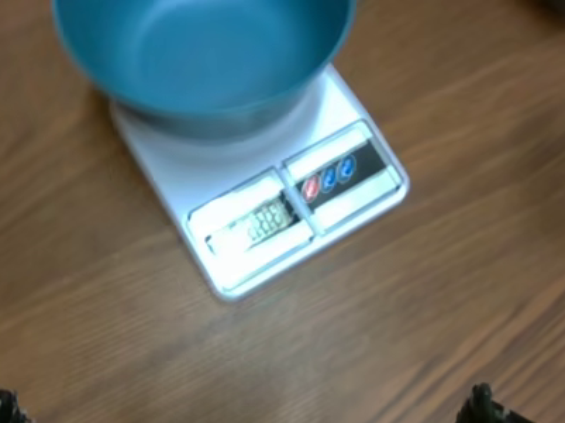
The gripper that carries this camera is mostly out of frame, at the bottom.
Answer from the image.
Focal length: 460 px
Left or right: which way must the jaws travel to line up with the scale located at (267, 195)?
That's right.

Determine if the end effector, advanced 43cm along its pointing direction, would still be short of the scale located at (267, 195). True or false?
False.

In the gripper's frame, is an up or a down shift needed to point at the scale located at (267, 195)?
It's down.

